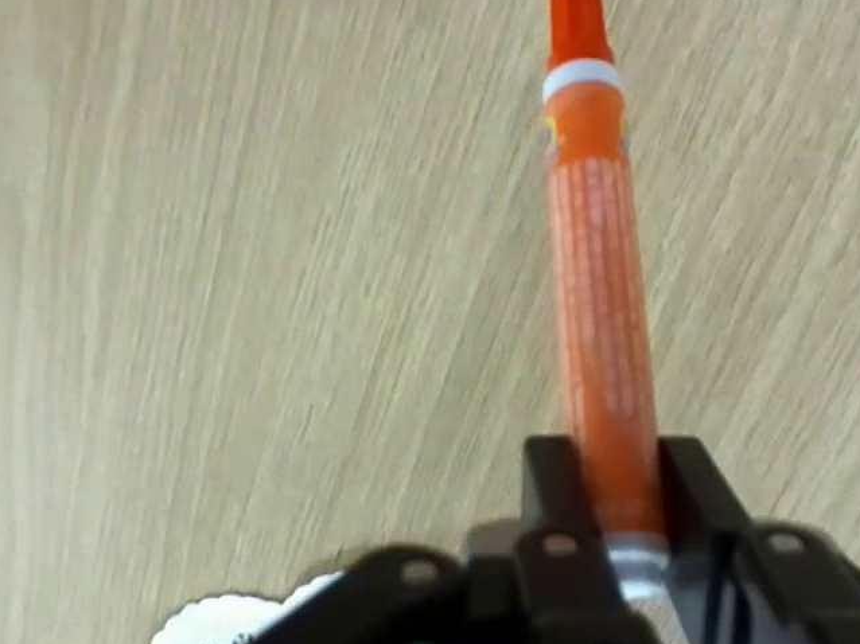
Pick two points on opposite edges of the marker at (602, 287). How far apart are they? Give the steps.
Actual span: about 1.5 cm
Opposite edges: (554, 292), (643, 284)
Apparent span = sqrt((643 - 554)^2 + (292 - 284)^2) = 89 px
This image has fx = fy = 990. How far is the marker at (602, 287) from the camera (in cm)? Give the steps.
Distance from the camera = focal length * actual span / apparent span = 990 * 1.5 / 89 = 16.7 cm
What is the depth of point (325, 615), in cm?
11.2
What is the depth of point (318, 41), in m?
0.275
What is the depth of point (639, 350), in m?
0.161
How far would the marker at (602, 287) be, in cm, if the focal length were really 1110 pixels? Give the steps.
Distance from the camera = focal length * actual span / apparent span = 1110 * 1.5 / 89 = 18.7 cm
